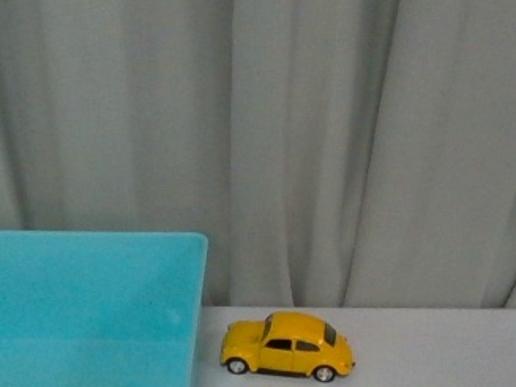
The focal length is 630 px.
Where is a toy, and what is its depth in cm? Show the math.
Position in the image: (300, 345)
Endpoints: (224, 339), (351, 350)
Apparent size = sqrt((351 - 224)**2 + (350 - 339)**2) = 127 px
True size ~ 10.2 cm
Distance from the camera = focal length * true size / apparent size = 630 * 10.2 / 127 = 50.6 cm
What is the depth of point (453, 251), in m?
0.556
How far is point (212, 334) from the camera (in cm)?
55.7
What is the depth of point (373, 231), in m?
0.542
